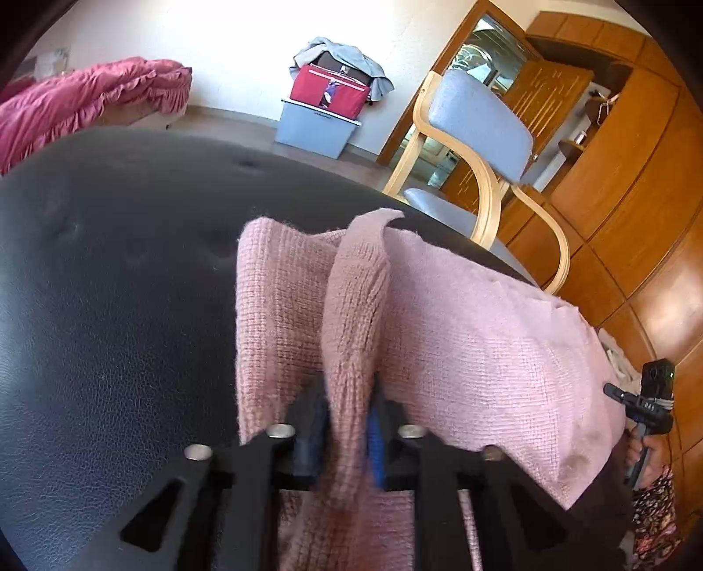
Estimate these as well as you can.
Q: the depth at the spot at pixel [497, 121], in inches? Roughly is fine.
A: That's 23 inches.
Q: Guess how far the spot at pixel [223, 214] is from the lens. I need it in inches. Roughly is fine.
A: Roughly 7 inches from the viewpoint.
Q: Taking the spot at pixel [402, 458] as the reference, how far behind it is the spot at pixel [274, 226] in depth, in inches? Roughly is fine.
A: About 3 inches.
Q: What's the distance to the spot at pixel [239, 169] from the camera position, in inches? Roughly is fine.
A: I'd say 9 inches.
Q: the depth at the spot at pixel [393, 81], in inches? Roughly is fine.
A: I'd estimate 62 inches.
